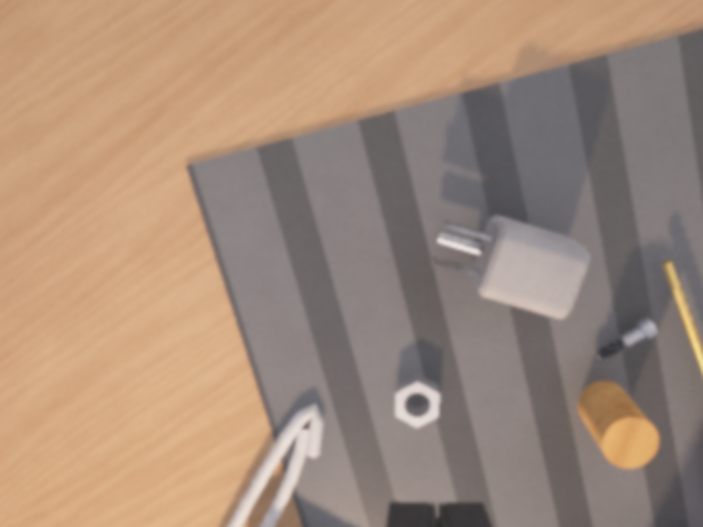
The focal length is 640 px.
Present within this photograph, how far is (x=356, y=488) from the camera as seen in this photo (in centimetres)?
25.7

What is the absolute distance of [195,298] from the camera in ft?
0.806

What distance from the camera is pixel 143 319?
249mm

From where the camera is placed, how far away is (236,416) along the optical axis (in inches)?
10.05

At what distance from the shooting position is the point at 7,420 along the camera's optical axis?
263mm

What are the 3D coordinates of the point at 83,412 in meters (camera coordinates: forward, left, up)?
(0.260, 0.106, -0.059)

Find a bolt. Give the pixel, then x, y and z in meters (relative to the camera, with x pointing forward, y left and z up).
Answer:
[629, 337], at (0.229, -0.102, -0.027)

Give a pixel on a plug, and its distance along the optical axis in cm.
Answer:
(520,265), 20.1 cm

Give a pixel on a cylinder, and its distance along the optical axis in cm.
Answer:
(617,424), 21.0 cm

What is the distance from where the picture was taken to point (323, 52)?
222 millimetres

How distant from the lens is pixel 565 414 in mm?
243

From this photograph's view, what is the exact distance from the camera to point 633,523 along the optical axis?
0.825 feet

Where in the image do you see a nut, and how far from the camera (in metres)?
[416, 414], 0.241 metres
